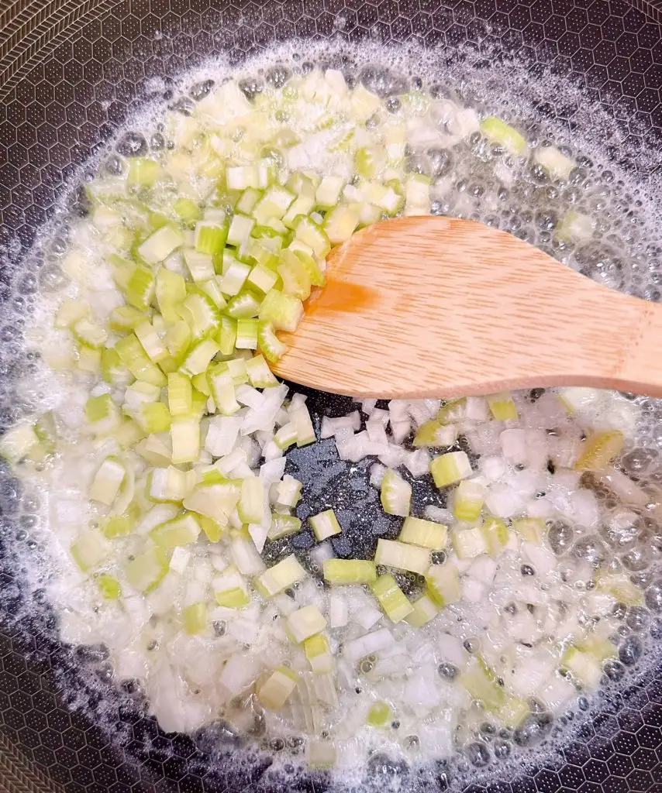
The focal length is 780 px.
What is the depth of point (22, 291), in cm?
27.3
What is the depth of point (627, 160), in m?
0.286
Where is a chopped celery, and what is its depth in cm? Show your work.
Pixel: (402, 556)
Endpoints: (376, 550), (429, 563)
Apparent size = √((429 − 376)² + (563 − 550)²) = 55 px
Real size ≈ 1.8 cm
Distance = focal length × real size / apparent size = 780 × 1.8 / 55 = 25.5 cm
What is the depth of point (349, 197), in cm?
27.5
